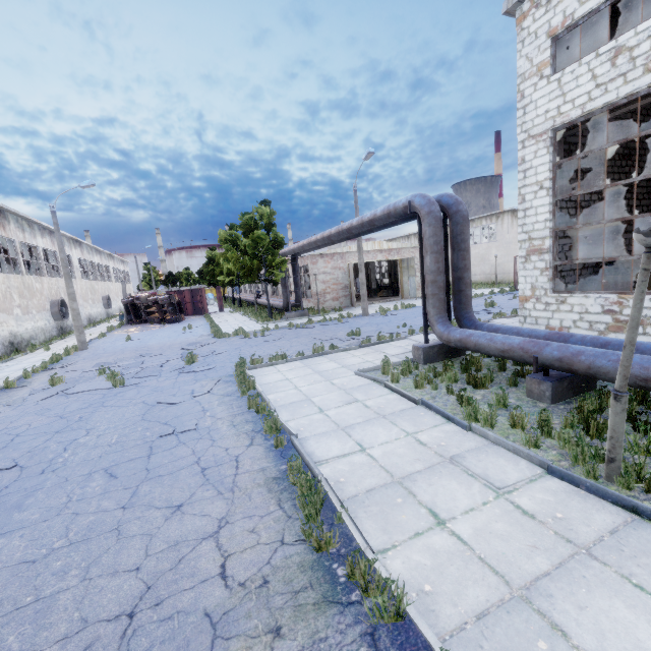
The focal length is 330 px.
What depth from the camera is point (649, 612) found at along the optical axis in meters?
2.84

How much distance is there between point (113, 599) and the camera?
3.48 meters

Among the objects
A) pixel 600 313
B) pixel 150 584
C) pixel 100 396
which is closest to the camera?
pixel 150 584

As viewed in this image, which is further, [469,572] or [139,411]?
[139,411]

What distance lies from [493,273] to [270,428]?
3771 cm

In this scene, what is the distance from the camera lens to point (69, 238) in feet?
117

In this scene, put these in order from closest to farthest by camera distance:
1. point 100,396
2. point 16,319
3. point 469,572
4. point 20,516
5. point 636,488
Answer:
point 469,572 → point 636,488 → point 20,516 → point 100,396 → point 16,319

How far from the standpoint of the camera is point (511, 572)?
10.9 feet

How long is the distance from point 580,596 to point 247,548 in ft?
11.3

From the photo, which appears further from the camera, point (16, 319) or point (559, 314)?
point (16, 319)

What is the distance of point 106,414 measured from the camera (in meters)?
8.98

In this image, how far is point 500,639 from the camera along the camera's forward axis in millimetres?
2756

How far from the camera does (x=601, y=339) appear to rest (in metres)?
6.85

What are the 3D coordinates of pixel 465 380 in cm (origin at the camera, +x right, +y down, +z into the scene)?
(376, 149, 875)

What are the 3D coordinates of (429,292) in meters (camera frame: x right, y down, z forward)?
(3.14, -0.99, 9.79)

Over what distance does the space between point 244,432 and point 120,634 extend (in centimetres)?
398

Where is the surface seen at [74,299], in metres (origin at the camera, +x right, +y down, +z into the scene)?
(-15.61, -1.61, 20.27)

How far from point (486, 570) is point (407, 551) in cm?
81

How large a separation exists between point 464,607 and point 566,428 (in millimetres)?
4239

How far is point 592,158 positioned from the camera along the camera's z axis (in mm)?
12281

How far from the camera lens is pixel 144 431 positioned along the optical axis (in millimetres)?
7605

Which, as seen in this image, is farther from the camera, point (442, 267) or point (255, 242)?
point (255, 242)

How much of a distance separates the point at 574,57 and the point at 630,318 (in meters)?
12.9
